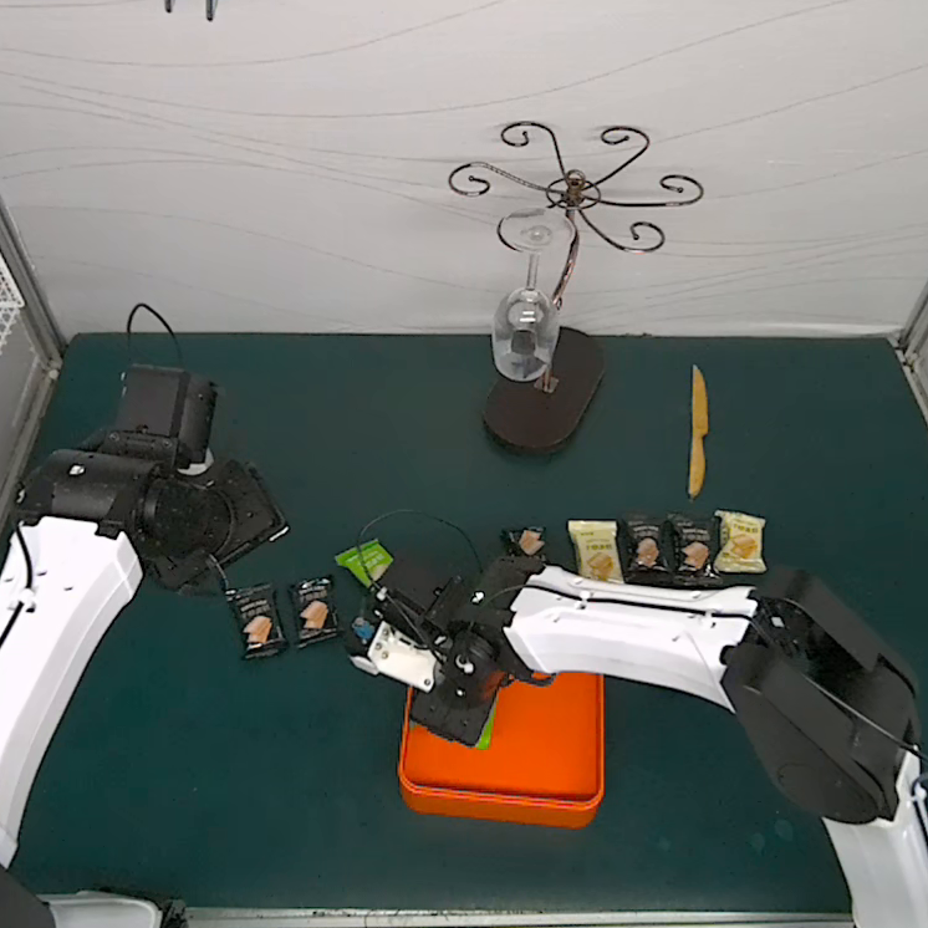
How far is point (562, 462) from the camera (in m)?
1.116
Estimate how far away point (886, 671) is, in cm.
54.2
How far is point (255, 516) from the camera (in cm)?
71.7
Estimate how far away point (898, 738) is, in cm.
53.0
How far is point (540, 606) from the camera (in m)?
0.639
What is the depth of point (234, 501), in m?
0.718
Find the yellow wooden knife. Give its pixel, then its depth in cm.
(699, 408), 116.5 cm
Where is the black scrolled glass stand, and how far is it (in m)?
(540, 416), 1.155 m
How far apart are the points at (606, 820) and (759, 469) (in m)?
0.469
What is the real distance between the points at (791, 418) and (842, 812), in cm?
71.0
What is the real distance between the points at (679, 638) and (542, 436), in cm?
58.5
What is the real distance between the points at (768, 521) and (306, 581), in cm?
52.7
